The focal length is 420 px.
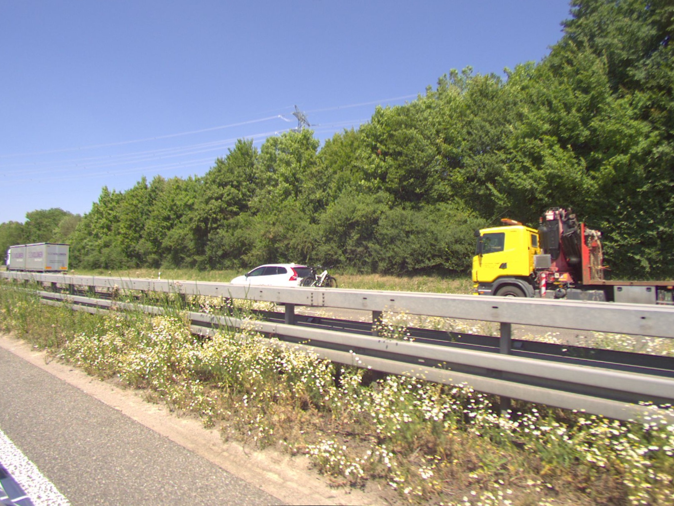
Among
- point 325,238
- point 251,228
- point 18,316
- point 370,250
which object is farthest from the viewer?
point 251,228

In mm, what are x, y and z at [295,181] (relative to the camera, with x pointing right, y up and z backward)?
(-4492, 7433, -44492)

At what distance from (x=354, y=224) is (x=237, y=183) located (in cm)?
1831

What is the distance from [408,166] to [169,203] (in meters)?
34.6

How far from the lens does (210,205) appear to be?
44.0 m

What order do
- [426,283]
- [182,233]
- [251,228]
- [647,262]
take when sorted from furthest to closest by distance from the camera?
[182,233], [251,228], [426,283], [647,262]

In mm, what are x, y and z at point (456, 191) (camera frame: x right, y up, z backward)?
(8408, 4237, -30128)

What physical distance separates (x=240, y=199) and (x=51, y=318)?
132ft

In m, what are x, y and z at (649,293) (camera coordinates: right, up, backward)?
(8.79, -1.11, -12.22)

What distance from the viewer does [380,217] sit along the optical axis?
30.5 m

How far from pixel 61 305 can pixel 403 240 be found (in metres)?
23.2

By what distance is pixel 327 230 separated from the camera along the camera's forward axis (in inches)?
1336

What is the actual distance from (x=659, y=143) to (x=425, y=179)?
42.2 ft

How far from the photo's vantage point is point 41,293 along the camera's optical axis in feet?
32.6

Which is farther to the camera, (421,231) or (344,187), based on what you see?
(344,187)

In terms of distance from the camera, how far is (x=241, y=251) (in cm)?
4215

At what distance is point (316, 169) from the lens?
125 feet

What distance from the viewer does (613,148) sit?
22.6 m

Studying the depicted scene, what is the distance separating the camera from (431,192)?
102 ft

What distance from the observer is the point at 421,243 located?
28.5 metres

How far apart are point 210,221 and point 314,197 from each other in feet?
42.1

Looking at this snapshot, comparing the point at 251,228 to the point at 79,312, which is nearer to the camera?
the point at 79,312

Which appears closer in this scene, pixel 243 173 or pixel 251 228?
pixel 251 228
